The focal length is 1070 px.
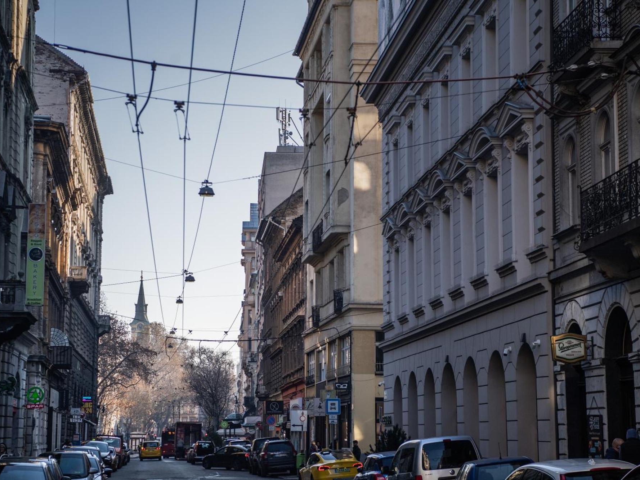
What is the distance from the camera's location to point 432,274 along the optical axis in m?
32.8

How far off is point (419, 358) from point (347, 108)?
1171cm

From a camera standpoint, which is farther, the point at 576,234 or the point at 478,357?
the point at 478,357

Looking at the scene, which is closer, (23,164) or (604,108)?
(604,108)

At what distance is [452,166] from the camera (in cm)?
2959

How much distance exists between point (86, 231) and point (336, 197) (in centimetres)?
3240

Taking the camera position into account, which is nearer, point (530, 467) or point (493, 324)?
point (530, 467)

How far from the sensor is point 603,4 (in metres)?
19.4

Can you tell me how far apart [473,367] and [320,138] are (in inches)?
1177

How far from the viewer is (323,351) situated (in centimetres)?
5700

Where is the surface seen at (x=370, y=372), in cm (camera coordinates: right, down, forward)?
(229, 596, 4804)

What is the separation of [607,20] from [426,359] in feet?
53.6

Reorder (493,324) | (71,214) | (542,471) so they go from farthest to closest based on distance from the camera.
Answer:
(71,214) > (493,324) > (542,471)

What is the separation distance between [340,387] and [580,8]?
29481 millimetres

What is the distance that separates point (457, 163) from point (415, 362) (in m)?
8.71

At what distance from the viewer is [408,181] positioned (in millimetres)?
35572

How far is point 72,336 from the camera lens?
67513 millimetres

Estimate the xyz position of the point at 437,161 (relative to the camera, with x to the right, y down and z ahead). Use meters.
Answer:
(3.41, -2.28, 31.07)

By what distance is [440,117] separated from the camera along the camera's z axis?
3143cm

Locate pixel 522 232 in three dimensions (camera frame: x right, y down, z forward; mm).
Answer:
(4643, -173, 24406)

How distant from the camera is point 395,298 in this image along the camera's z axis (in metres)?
38.1

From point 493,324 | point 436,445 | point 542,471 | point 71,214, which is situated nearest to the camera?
point 542,471

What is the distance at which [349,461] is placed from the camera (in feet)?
99.6
